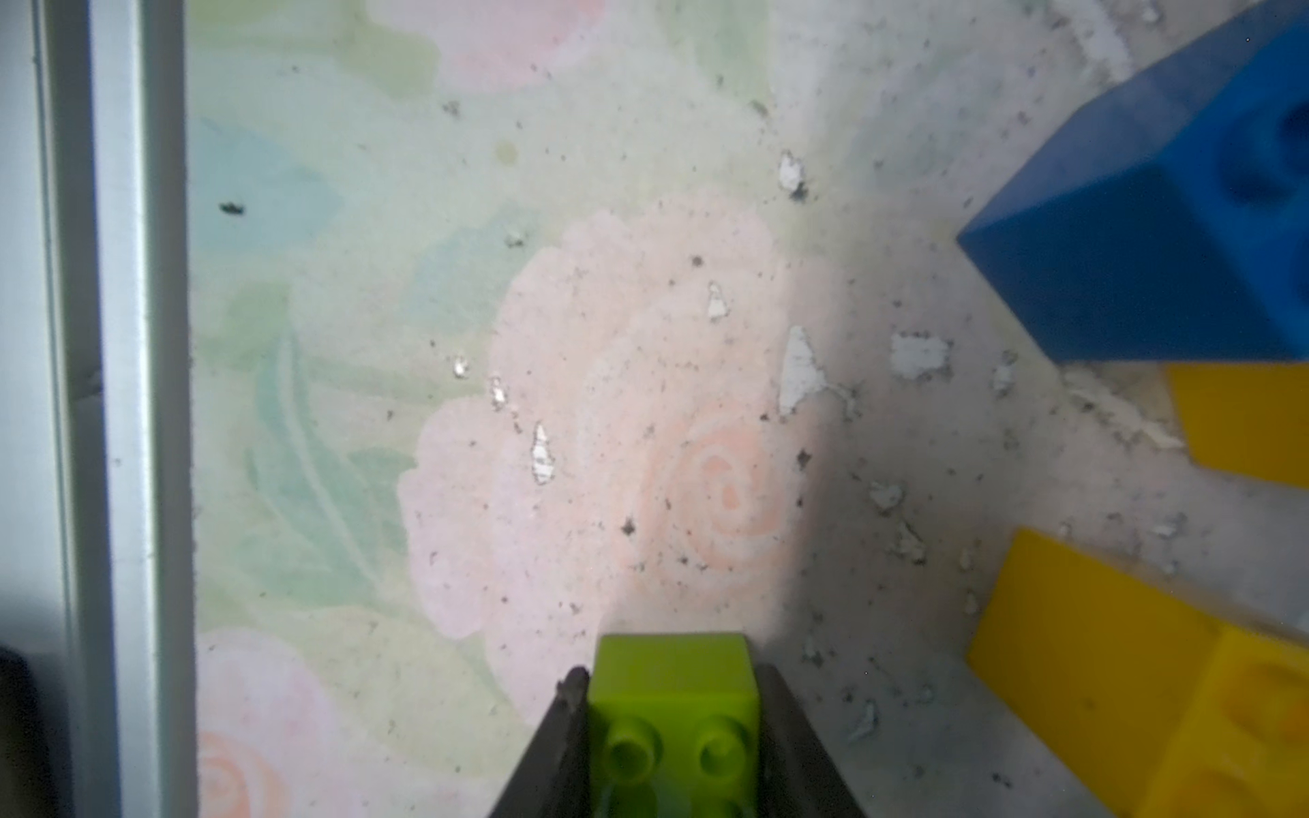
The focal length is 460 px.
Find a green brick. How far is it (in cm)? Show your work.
Pixel: (675, 691)
Opposite edges: (589, 725), (758, 725)
Apparent size = 758 - 589 = 169 px
Physical size: about 3.0 cm
Depth = focal length * physical size / apparent size = 460 * 3.0 / 169 = 8.2 cm
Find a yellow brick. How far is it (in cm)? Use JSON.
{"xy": [1161, 691], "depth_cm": 6.4}
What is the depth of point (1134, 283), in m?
0.064
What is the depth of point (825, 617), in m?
0.101
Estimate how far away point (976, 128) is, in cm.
8.8
